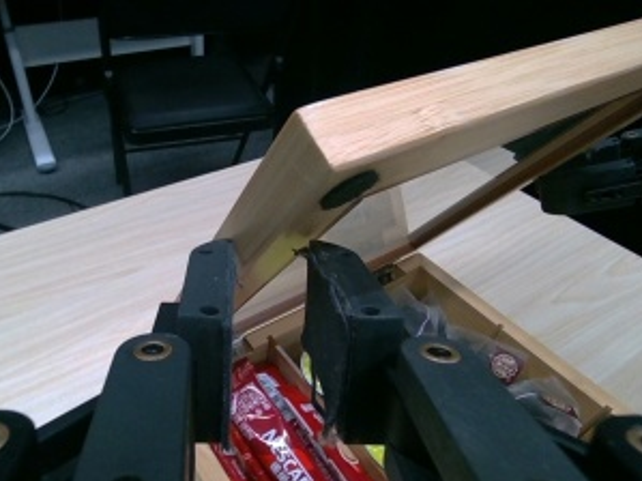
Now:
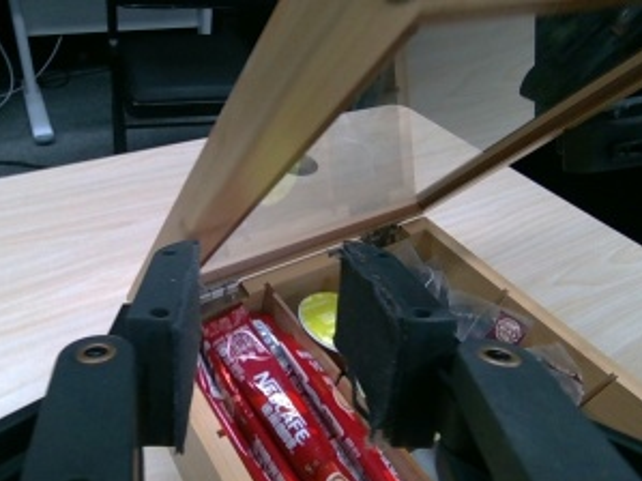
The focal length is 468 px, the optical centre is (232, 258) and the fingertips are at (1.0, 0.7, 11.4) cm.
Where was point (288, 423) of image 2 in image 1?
out of view
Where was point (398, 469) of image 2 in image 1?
out of view
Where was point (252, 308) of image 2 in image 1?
[257, 361]
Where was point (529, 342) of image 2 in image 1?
[526, 376]
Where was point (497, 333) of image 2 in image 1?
[494, 369]
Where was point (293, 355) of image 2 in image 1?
[297, 409]
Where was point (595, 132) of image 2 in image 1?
[568, 178]
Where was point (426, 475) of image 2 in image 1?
out of view
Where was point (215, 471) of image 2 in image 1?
out of view
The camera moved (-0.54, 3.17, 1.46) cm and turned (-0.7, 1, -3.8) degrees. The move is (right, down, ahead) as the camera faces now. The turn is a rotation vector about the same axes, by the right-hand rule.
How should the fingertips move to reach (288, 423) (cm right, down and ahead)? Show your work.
In image 1: out of view, so can't triangulate
Depth ≈ 21.0 cm
Right of the camera = (x - centre x) * depth / focal length = (288 - 232) * 21.0 / 468 = 2.5 cm
Down from the camera = (y - centre y) * depth / focal length = (423 - 258) * 21.0 / 468 = 7.4 cm
From the fingertips = (right, down, depth) - fingertips = (2.5, 7.4, 21.0) - (1.0, 0.7, 11.4) = (1.5, 6.7, 9.6) cm
Between the fingers? no
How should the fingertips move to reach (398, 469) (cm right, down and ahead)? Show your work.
In image 1: out of view, so can't triangulate
Depth ≈ 21.0 cm
Right of the camera = (x - centre x) * depth / focal length = (398 - 232) * 21.0 / 468 = 7.4 cm
Down from the camera = (y - centre y) * depth / focal length = (469 - 258) * 21.0 / 468 = 9.5 cm
From the fingertips = (right, down, depth) - fingertips = (7.4, 9.5, 21.0) - (1.0, 0.7, 11.4) = (6.4, 8.8, 9.6) cm
Between the fingers? no
